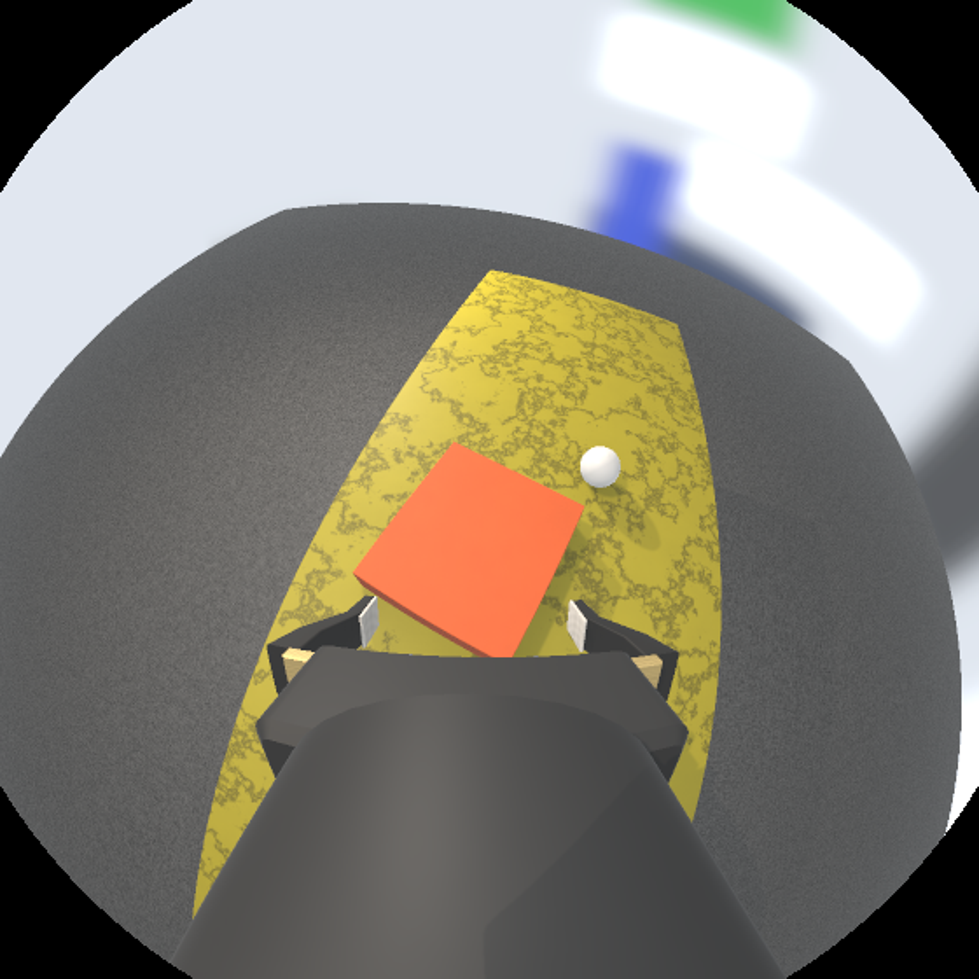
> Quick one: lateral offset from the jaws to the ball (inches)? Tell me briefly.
Probably 6.4 inches right.
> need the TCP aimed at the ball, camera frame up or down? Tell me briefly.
Direction: up.
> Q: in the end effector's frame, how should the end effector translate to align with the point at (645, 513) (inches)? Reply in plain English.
Needs 9.6 inches right and 0.2 inches up to point at the point at (645, 513).
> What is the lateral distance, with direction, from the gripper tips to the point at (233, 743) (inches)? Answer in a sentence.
It comes to 11.0 inches left.
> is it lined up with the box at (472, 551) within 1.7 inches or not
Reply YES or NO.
YES
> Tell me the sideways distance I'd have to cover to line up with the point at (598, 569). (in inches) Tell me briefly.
6.1 inches right.
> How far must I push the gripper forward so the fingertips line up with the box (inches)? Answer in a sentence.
That'd be 8.6 inches.
